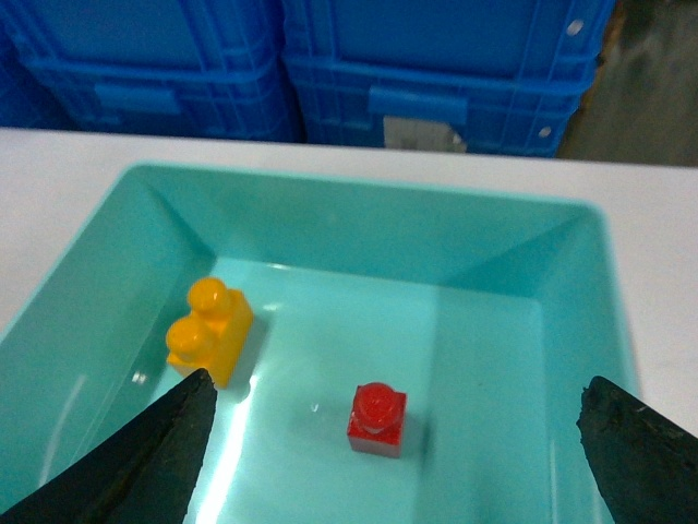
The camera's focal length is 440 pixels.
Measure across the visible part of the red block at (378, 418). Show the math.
Physical size ~ 3.1 cm
Endpoints: (351, 413), (402, 423)
Size in pixels = sqrt((402 - 351)**2 + (423 - 413)**2) = 52 px
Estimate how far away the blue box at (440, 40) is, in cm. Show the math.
Physical size ~ 30.4 cm
Endpoints: (286, 40), (601, 40)
Size in pixels = 601 - 286 = 315 px
Distance = focal length * physical size / size in pixels = 440 * 30.4 / 315 = 42.5 cm
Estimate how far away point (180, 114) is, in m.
0.52
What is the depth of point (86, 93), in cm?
53.1
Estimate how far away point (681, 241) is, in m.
0.36
